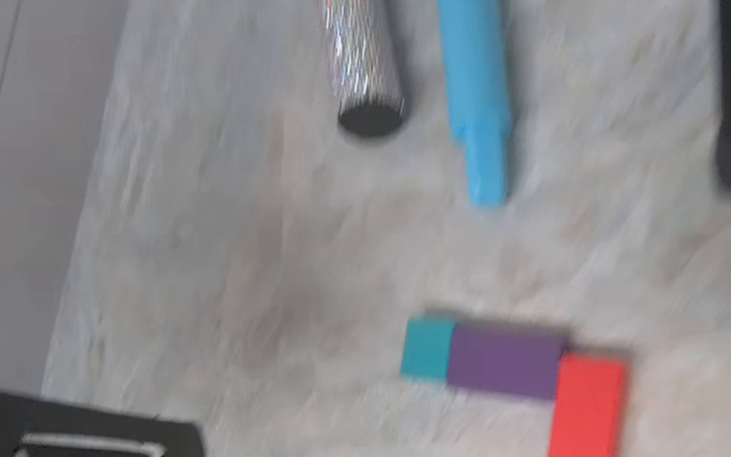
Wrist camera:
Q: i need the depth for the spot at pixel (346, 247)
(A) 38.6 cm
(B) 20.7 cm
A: A
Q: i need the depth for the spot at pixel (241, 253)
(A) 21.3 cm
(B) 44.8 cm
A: B
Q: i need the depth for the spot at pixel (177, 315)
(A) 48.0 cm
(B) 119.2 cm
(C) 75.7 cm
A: A
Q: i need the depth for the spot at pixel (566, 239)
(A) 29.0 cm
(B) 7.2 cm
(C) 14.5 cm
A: A
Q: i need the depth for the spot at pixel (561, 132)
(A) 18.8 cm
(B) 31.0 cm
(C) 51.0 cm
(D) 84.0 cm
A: B
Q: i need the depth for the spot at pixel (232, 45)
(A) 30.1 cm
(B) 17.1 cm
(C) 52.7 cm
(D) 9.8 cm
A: C
